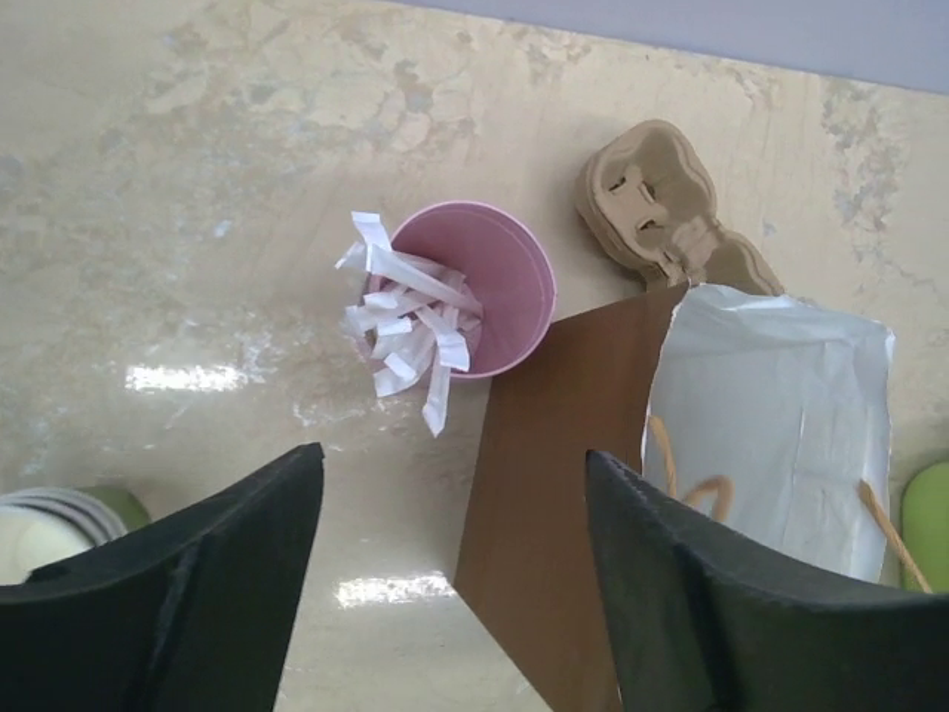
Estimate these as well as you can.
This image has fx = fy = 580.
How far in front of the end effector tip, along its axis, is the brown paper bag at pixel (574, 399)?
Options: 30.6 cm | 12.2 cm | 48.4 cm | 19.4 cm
12.2 cm
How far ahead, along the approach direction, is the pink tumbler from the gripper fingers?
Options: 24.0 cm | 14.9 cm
24.0 cm
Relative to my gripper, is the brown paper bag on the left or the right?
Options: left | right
right
